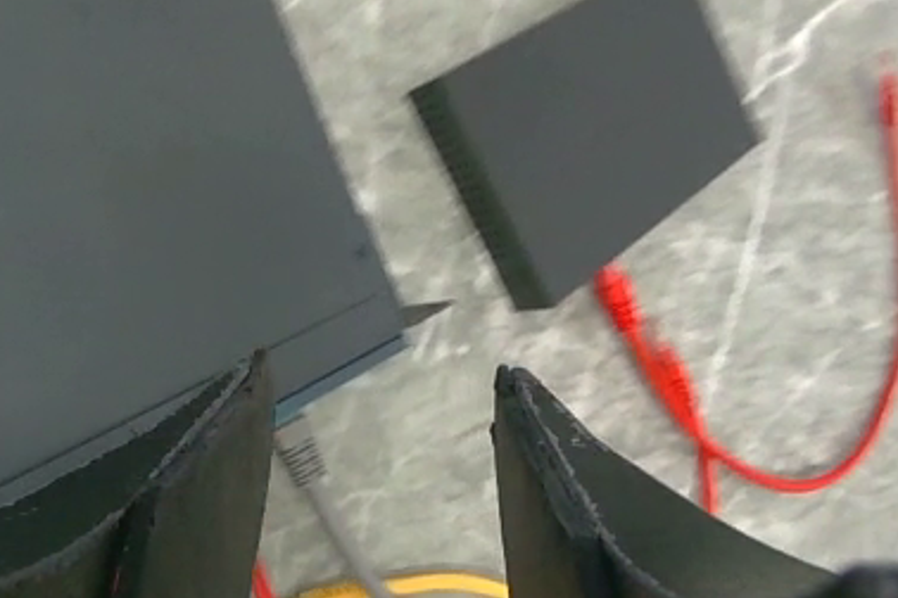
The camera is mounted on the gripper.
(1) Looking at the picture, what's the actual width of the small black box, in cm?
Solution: 9.7
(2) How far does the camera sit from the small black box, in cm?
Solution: 38.5
